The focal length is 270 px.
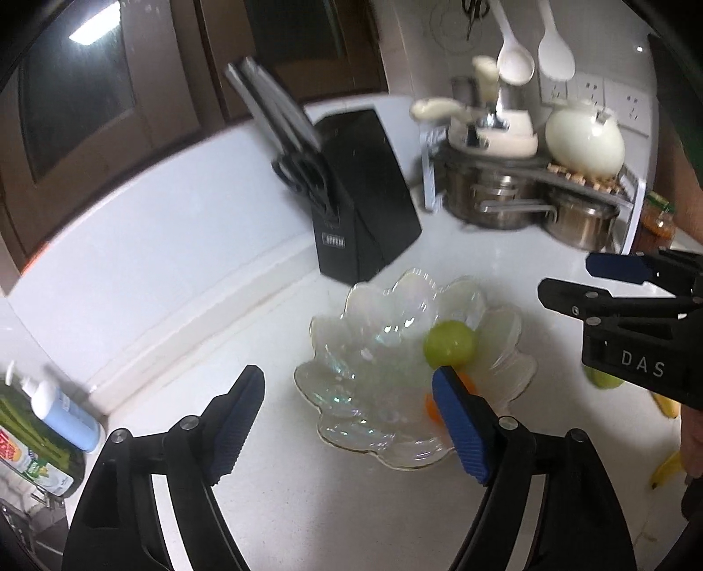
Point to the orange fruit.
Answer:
(429, 406)

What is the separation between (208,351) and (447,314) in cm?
31.4

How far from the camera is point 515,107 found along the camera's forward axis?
0.298 meters

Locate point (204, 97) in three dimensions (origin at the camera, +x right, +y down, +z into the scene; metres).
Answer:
(-0.206, -0.289, 0.265)

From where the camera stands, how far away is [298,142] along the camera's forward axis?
0.818 feet

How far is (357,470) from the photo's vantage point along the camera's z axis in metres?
0.196

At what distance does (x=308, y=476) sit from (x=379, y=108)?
0.537 meters

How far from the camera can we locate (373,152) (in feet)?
0.954

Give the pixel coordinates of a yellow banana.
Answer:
(666,466)

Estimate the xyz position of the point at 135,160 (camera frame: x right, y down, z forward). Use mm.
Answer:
(-265, -171, 223)

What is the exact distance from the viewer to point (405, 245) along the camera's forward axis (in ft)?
1.379

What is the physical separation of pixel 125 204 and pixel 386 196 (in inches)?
13.19

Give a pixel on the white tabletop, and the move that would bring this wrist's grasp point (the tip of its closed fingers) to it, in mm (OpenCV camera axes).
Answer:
[308, 505], offset (-34, 139, 45)

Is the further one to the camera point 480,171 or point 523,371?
point 480,171

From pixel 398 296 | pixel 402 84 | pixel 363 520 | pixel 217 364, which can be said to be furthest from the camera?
pixel 402 84

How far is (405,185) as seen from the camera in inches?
14.13

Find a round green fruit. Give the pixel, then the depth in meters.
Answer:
(449, 345), 0.220 meters

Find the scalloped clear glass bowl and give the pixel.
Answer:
[352, 395]

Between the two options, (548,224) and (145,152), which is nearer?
(145,152)

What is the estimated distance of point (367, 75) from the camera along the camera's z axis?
0.409 m

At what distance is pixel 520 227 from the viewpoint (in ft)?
1.355

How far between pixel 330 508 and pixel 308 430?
81 mm
